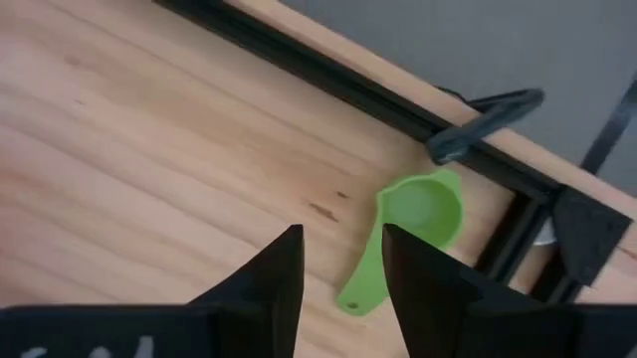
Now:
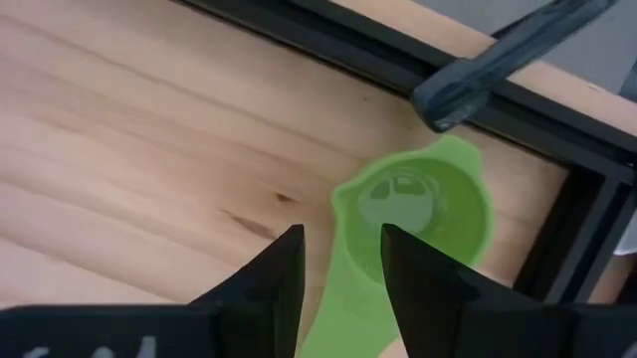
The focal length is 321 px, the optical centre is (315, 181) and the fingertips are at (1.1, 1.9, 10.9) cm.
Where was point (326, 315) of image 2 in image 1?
[362, 270]
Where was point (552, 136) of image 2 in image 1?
[504, 173]
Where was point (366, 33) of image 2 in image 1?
[401, 105]
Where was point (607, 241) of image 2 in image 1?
[529, 237]
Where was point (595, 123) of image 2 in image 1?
[530, 169]
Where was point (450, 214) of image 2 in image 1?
[440, 215]
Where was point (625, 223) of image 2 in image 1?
[540, 226]
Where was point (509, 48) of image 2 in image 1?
[483, 122]
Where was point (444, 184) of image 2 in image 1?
[439, 196]
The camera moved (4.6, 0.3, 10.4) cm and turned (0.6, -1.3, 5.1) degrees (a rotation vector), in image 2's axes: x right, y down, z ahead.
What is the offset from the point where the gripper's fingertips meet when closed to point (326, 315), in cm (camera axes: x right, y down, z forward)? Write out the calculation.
In image 1: (362, 270)
Lens distortion: small
Without the rotation = (362, 270) rotated by (-0.6, 1.3, -5.1) degrees = (378, 269)
Disparity in x = 378 - 326 = 52 px
Pixels from centre = 378 - 315 = 63 px
Depth = (focal length * move right - pixels from centre * move ahead) / disparity = (321 * 4.6 - 63 * 10.4) / 52 = (1476.6 - 655.2) / 52 = 821.4 / 52 = 15.8 cm
Right of the camera = (x - centre x) * depth / focal length = (326 - 315) * 15.8 / 321 = 0.5 cm
Down from the camera = (y - centre y) * depth / focal length = (315 - 181) * 15.8 / 321 = 6.6 cm
From the fingertips = (right, down, depth) - fingertips = (0.5, 6.6, 15.8) - (1.1, 1.9, 10.9) = (-0.6, 4.7, 4.9) cm
Between the fingers? no
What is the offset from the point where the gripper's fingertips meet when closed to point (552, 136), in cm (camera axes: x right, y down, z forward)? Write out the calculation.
In image 1: (504, 173)
Lens distortion: small
Without the rotation = (504, 173) rotated by (-0.6, 1.3, -5.1) degrees = (513, 159)
Disparity in x = 513 - 552 = -39 px
Pixels from centre = 513 - 315 = 198 px
Depth = (focal length * move right - pixels from centre * move ahead) / disparity = (321 * 4.6 - 198 * 10.4) / (-39) = (1476.6 - 2059.2) / (-39) = -582.6 / (-39) = 14.9 cm
Right of the camera ~ 11.2 cm
Down from the camera ~ -2.1 cm
From the fingertips = (right, down, depth) - fingertips = (11.2, -2.1, 14.9) - (1.1, 1.9, 10.9) = (10.1, -4.0, 4.0) cm
Between the fingers? no
